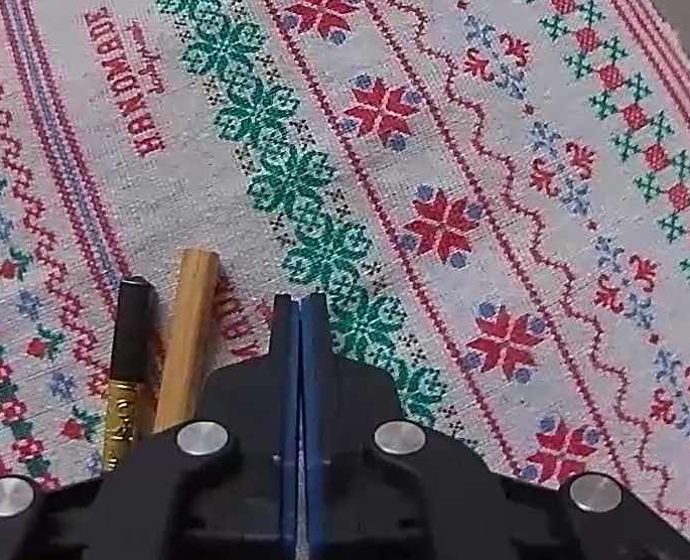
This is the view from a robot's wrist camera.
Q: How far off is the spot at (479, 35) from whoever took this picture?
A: 136 mm.
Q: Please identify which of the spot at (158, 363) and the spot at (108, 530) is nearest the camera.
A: The spot at (108, 530).
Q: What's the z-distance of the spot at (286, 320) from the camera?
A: 112 mm.
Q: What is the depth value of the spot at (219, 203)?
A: 128 mm.
